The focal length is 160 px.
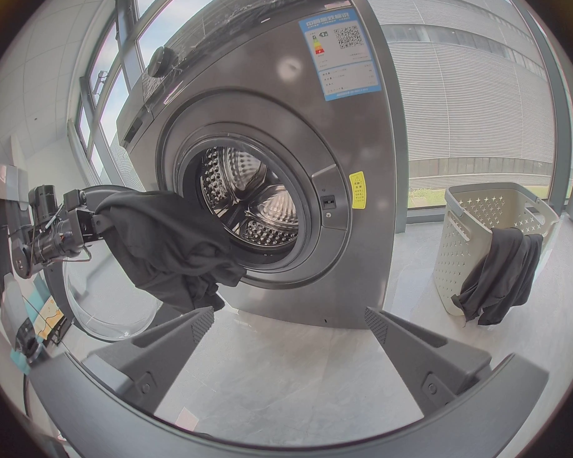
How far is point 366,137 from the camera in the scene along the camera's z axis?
0.547 feet

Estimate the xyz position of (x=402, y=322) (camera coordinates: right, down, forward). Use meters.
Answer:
(0.061, 0.049, 0.067)

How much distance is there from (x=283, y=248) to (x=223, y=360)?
19.92 inches

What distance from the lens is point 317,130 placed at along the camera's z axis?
7.11 inches

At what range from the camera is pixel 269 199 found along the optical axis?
620 mm

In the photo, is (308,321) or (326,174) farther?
(308,321)

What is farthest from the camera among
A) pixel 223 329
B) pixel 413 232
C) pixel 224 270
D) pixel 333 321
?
pixel 413 232

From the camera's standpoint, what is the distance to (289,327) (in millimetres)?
543

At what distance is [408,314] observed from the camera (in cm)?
42.9

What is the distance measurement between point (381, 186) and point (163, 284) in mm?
366

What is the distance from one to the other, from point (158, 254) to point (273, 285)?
295 millimetres

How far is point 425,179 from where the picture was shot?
2.221 feet

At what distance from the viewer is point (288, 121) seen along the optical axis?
18.6 centimetres

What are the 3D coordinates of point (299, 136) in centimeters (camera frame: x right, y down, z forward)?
(1.7, -12.2, 19.5)

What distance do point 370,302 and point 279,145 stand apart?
0.385 metres

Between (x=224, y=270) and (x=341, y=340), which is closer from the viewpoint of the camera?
(x=224, y=270)

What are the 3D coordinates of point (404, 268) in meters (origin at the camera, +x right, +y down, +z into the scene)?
(0.498, 0.168, 0.579)

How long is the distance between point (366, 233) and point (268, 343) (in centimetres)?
52.2

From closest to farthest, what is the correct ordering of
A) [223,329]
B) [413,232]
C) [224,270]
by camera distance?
[224,270]
[223,329]
[413,232]

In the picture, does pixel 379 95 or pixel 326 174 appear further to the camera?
pixel 326 174

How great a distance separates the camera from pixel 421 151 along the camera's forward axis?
2.000 feet

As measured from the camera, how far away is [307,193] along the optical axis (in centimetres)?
24.6

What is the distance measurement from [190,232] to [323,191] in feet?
0.668
